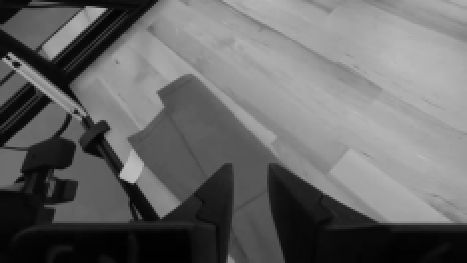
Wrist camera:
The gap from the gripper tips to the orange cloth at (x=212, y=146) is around 23.7cm.
